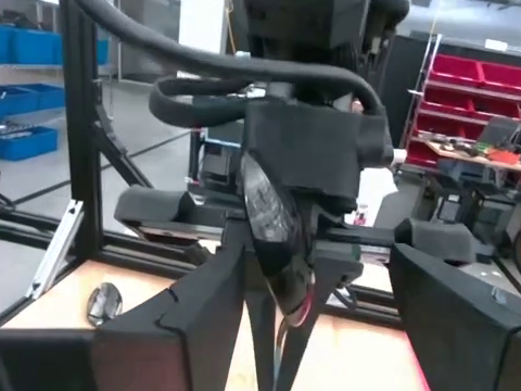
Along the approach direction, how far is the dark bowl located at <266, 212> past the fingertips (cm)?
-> 0.7cm.
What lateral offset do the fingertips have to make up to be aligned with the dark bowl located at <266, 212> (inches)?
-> 0.6in left.
